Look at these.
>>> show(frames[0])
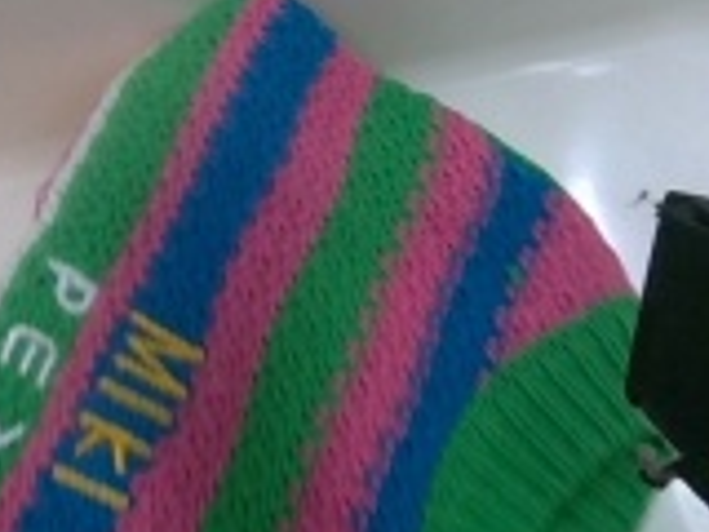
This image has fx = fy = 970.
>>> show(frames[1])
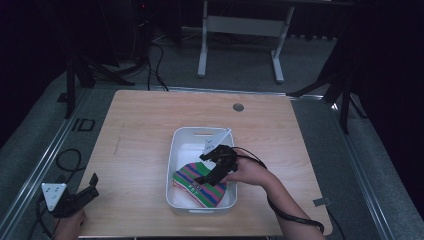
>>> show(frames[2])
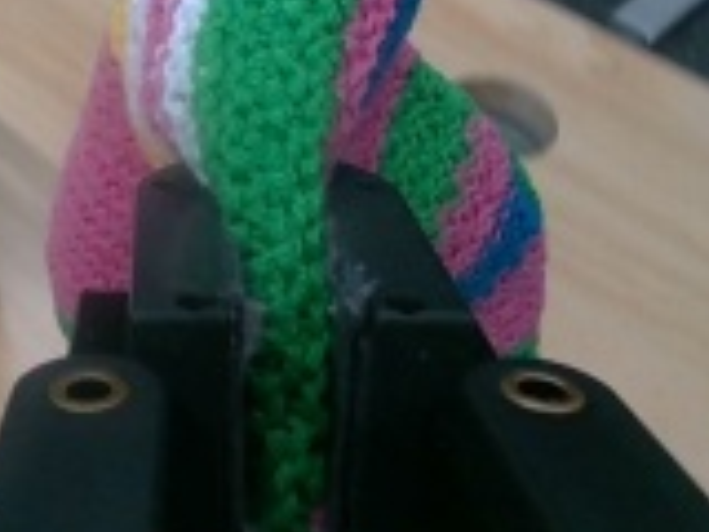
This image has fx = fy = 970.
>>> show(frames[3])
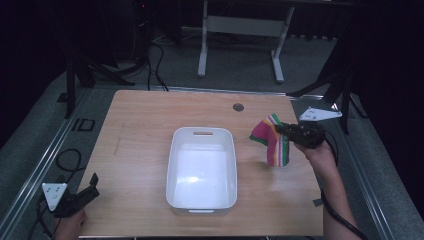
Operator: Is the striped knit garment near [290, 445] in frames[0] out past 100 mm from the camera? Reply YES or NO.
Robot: YES.
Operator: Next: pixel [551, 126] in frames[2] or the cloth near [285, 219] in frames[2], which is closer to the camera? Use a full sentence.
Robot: Measured from the camera, the closer of pixel [551, 126] in frames[2] and the cloth near [285, 219] in frames[2] is the cloth near [285, 219] in frames[2].
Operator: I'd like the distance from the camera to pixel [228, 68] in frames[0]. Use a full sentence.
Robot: The photo places pixel [228, 68] in frames[0] at a depth of 173 mm.
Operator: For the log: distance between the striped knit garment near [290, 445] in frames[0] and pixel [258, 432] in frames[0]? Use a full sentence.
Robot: A string stretched from the striped knit garment near [290, 445] in frames[0] to pixel [258, 432] in frames[0] would measure 6 mm.
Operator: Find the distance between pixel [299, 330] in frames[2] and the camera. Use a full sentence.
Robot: The distance from the camera to pixel [299, 330] in frames[2] comes out to 88 mm.
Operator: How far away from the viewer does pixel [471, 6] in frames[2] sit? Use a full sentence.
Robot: Pixel [471, 6] in frames[2] has a depth from the camera of 467 mm.
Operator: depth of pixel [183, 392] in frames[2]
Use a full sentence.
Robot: Measured from the camera, pixel [183, 392] in frames[2] is 75 mm away.
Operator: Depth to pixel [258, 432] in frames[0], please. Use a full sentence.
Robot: Along the camera's viewing axis, pixel [258, 432] in frames[0] is 170 mm out.
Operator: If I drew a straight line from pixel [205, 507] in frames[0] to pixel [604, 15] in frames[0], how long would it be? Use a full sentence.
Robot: distance from pixel [205, 507] in frames[0] to pixel [604, 15] in frames[0] is roughly 142 mm
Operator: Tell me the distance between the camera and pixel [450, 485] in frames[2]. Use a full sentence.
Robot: Measured from the camera, pixel [450, 485] in frames[2] is 77 mm away.
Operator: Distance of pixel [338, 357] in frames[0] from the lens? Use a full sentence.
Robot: Judging by eye, pixel [338, 357] in frames[0] is 179 mm from the camera.
